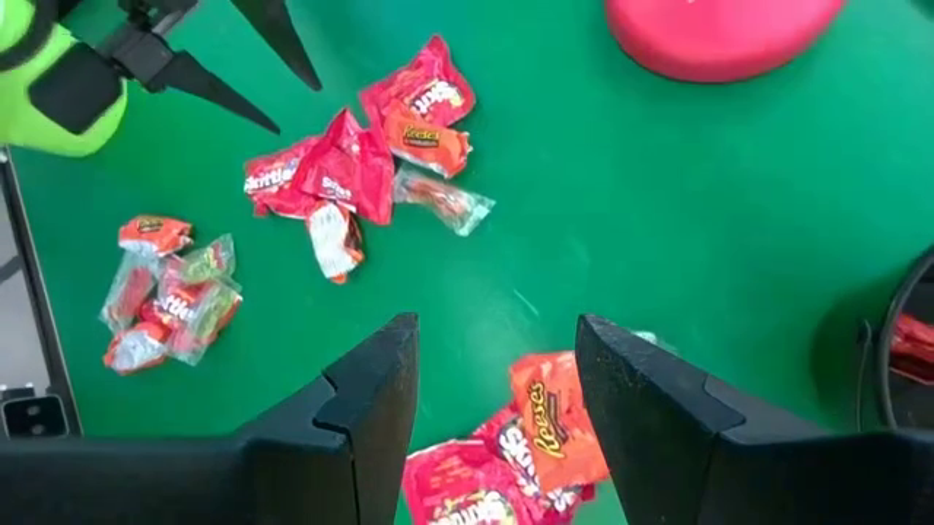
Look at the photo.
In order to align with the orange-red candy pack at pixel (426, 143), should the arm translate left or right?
My answer: left.
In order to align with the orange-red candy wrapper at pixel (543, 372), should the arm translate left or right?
My answer: right.
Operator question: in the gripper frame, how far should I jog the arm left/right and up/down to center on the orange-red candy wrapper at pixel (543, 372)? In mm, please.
Move the gripper 38 millimeters to the right and 112 millimeters down.
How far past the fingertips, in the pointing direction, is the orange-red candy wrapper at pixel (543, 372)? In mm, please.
Approximately 156 millimeters.
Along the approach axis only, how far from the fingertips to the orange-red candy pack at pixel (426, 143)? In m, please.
It's 0.252 meters.
